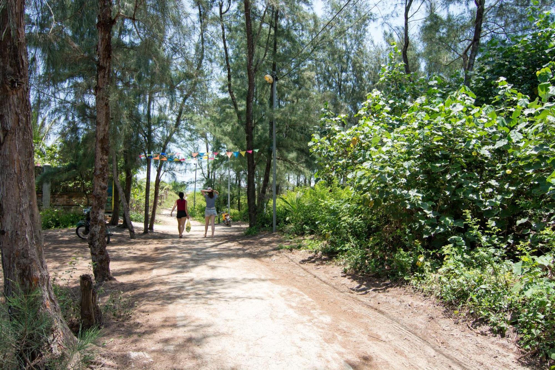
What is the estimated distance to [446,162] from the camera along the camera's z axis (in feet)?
16.7

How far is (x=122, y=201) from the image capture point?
12.0 m

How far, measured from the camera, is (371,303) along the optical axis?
494 centimetres

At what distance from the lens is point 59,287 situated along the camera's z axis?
13.8ft

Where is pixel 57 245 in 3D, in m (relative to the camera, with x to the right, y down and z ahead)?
(-5.92, 1.63, 9.78)

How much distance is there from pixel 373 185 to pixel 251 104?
923cm

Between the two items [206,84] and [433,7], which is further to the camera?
[433,7]

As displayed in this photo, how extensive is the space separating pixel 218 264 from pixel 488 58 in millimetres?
7164

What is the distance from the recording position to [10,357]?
2.43 metres

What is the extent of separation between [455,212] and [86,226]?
32.9 feet

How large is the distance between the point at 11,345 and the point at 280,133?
13034 millimetres

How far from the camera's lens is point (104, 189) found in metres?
5.57

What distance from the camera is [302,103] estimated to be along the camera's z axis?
14086 mm

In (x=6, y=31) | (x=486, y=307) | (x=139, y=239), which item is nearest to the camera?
(x=6, y=31)

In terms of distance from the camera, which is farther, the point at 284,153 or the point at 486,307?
the point at 284,153

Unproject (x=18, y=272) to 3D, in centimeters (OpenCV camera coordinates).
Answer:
(-202, 68, 283)

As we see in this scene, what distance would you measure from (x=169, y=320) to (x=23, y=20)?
3201mm

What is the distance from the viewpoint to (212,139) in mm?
19453

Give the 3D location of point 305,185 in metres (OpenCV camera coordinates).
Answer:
(1.50, 0.02, 19.67)

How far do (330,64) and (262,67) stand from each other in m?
9.52

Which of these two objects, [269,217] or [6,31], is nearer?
[6,31]

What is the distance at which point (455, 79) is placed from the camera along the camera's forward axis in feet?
28.1

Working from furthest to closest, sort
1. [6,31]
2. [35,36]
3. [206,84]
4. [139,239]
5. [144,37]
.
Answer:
[139,239]
[206,84]
[144,37]
[35,36]
[6,31]
